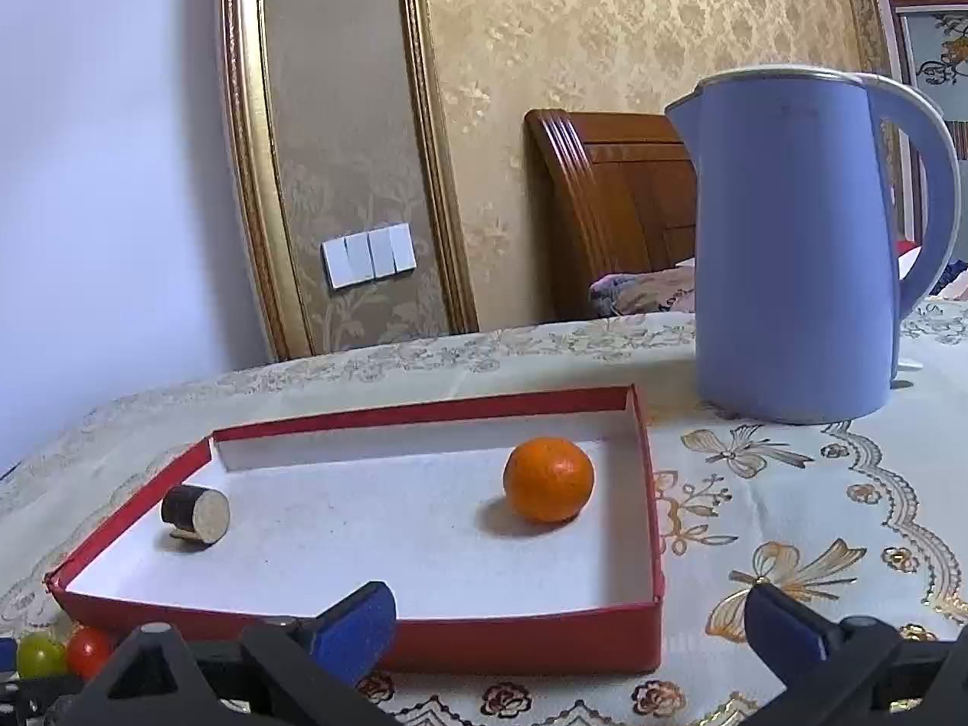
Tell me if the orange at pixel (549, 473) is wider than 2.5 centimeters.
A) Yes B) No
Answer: A
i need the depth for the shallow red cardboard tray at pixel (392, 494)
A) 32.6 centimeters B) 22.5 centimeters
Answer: A
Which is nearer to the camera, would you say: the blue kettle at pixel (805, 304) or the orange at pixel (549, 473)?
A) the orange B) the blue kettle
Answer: A
